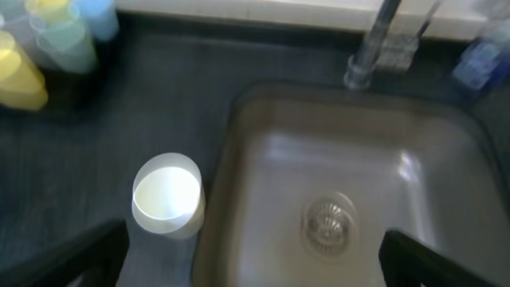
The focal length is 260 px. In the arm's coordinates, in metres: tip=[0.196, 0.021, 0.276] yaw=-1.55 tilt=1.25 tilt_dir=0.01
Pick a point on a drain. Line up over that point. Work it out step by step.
Drain: pixel (327, 223)
Going straight down, the gripper lands: below the image
Gap right in the image ~ 0.097 m
Gap up in the image ~ 0.114 m
Image right, in the arm's axes = (cos(yaw), sin(yaw)) = (cos(-1.55), sin(-1.55)) = (0.021, -1.000)
Image up, in the arm's axes = (-sin(yaw), cos(yaw)) = (1.000, 0.021)
Move = gap right * image right + gap up * image up = 0.097 * (0.021, -1.000) + 0.114 * (1.000, 0.021) = (0.116, -0.095) m
New position = tip + move = (0.196, 0.021) + (0.116, -0.095) = (0.312, -0.074) m
Length of the move = sqrt(0.116**2 + (-0.095)**2) = 0.150 m
Lined up before the move (within 0.02 m)? 0.150 >= 0.02, so no
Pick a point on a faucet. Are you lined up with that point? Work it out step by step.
Faucet: pixel (374, 40)
Going straight down, the gripper lands: below the image
Gap right in the image ~ 0.151 m
Gap up in the image ~ 0.309 m
Image right, in the arm's axes = (cos(yaw), sin(yaw)) = (cos(-1.55), sin(-1.55)) = (0.021, -1.000)
Image up, in the arm's axes = (-sin(yaw), cos(yaw)) = (1.000, 0.021)
Move = gap right * image right + gap up * image up = 0.151 * (0.021, -1.000) + 0.309 * (1.000, 0.021) = (0.312, -0.145) m
New position = tip + move = (0.196, 0.021) + (0.312, -0.145) = (0.508, -0.124) m
Length of the move = sqrt(0.312**2 + (-0.145)**2) = 0.344 m
Lined up (within 0.02 m)? 0.344 >= 0.02, so no
